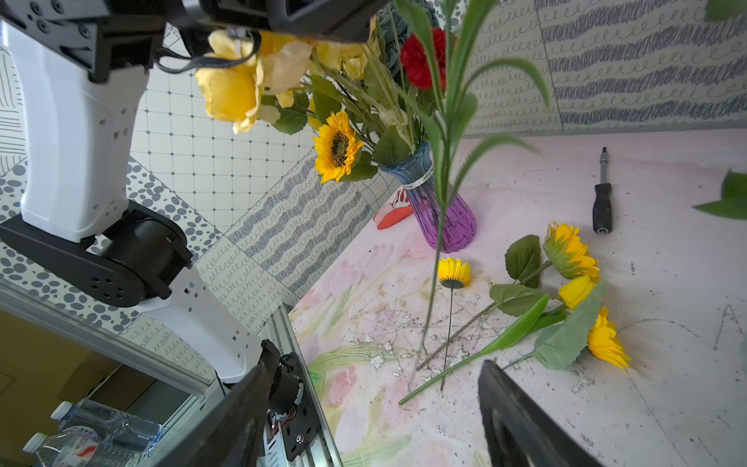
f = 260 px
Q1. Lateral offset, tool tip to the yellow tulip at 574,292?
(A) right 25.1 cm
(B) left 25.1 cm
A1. A

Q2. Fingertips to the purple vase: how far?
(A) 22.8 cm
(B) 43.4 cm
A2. B

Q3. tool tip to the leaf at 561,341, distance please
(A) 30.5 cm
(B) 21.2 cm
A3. A

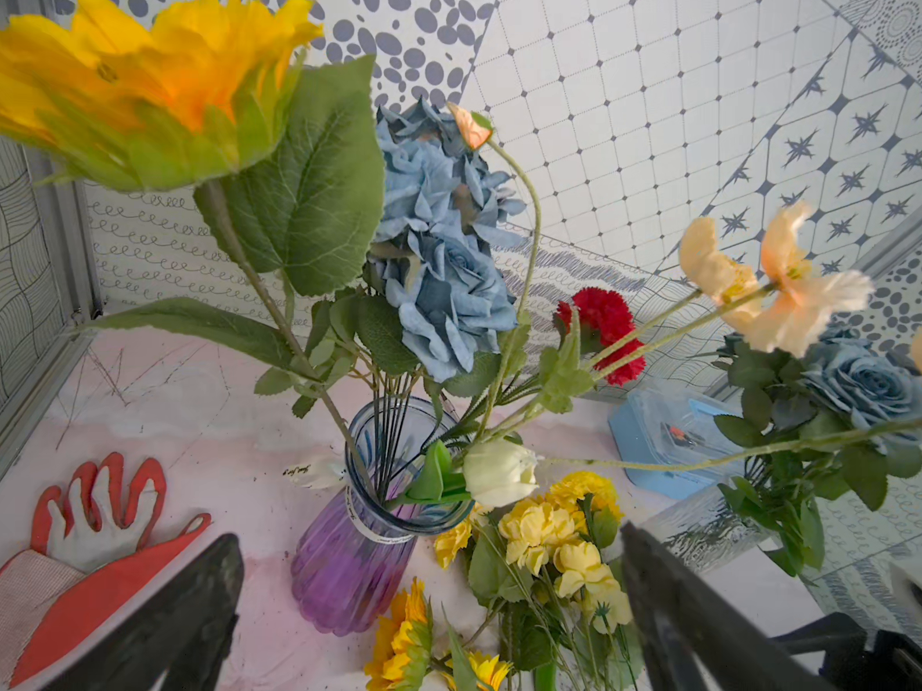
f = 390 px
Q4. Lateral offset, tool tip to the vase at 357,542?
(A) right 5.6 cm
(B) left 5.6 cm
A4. B

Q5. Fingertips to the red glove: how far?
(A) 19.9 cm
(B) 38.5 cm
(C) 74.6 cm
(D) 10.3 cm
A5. B

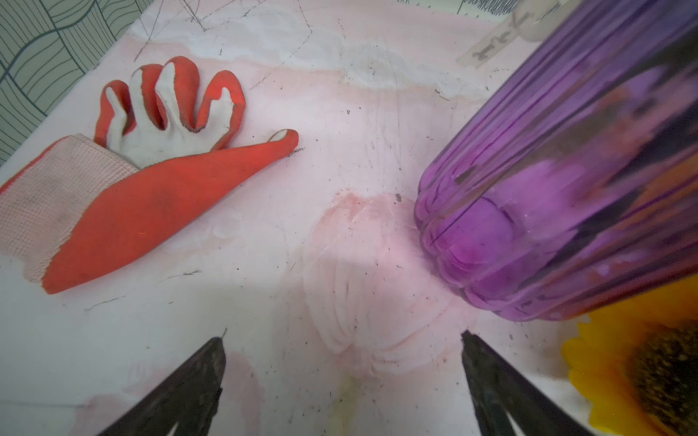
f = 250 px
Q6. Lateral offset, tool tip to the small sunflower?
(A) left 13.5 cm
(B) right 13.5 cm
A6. B

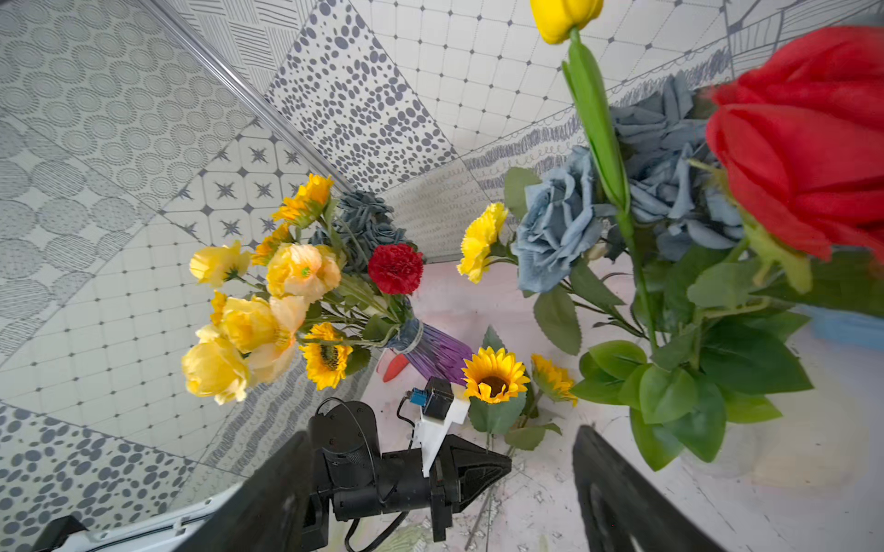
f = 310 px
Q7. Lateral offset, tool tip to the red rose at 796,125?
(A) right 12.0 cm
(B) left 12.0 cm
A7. A

